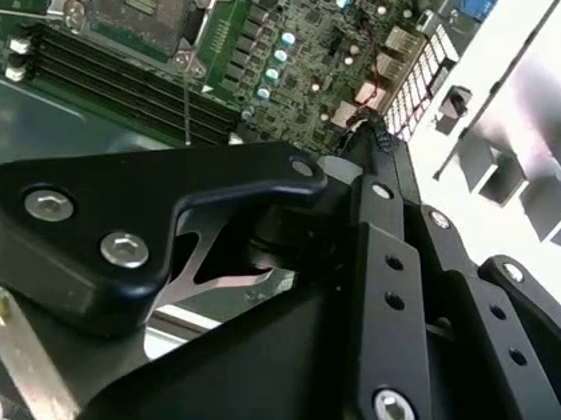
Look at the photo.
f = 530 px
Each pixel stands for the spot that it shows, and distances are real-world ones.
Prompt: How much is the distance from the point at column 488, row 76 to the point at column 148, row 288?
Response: 15.5 centimetres

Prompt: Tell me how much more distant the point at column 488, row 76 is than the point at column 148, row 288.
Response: 10.8 centimetres

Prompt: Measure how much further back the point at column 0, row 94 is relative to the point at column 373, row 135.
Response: 20.1 centimetres

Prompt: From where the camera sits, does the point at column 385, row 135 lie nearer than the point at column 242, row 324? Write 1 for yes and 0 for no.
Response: 0

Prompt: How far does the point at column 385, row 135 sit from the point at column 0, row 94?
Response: 29.7 centimetres

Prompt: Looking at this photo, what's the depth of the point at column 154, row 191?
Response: 9.3 centimetres

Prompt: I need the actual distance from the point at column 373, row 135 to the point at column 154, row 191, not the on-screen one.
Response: 8.7 centimetres

